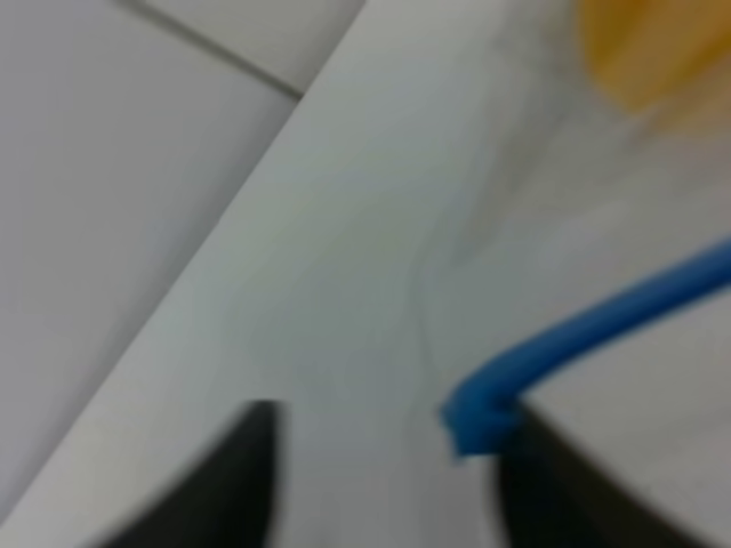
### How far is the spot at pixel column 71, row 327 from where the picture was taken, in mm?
Roughly 384 mm.

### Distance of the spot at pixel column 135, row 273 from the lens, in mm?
Roughly 369 mm.

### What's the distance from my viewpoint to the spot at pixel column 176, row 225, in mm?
Roughly 350 mm.

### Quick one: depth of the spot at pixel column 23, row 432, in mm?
Roughly 431 mm.

